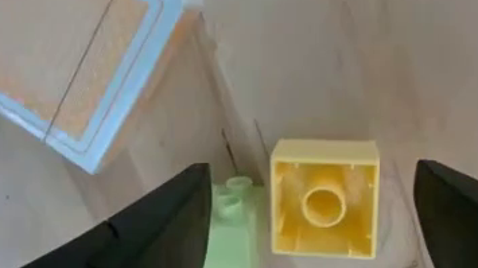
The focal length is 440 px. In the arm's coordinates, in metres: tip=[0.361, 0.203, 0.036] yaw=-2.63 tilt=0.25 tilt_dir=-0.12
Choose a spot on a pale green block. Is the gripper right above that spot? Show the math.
Pale green block: pixel (230, 243)
Where the gripper would land: (330, 160)
Error right in the image ≈ -0.028 m
Error up in the image ≈ -0.025 m
Image right, in the arm's axes = (cos(yaw), sin(yaw)) = (cos(-2.63), sin(-2.63)) = (-0.872, -0.490)
Image up, in the arm's axes = (-sin(yaw), cos(yaw)) = (0.490, -0.872)
Move = error right × image right + error up × image up = -0.028 × (-0.872, -0.490) + (-0.025) × (0.490, -0.872) = (0.012, 0.036) m
New position = tip + move = (0.361, 0.203) + (0.012, 0.036) = (0.373, 0.239) m
Distance to move = √(0.012² + 0.036²) = 0.038 m
Lined up (within 0.02 m)? 0.038 ≥ 0.02, so no
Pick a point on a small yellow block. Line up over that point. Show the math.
Small yellow block: pixel (323, 199)
Where the gripper would land: (330, 160)
Error right in the image ≈ -0.001 m
Error up in the image ≈ -0.012 m
Image right, in the arm's axes = (cos(yaw), sin(yaw)) = (cos(-2.63), sin(-2.63)) = (-0.872, -0.490)
Image up, in the arm's axes = (-sin(yaw), cos(yaw)) = (0.490, -0.872)
Move = error right × image right + error up × image up = -0.001 × (-0.872, -0.490) + (-0.012) × (0.490, -0.872) = (-0.005, 0.011) m
New position = tip + move = (0.361, 0.203) + (-0.005, 0.011) = (0.356, 0.214) m
Distance to move = √((-0.005)² + 0.011²) = 0.012 m
Lined up before moving (within 0.02 m)? 0.012 < 0.02, so yes
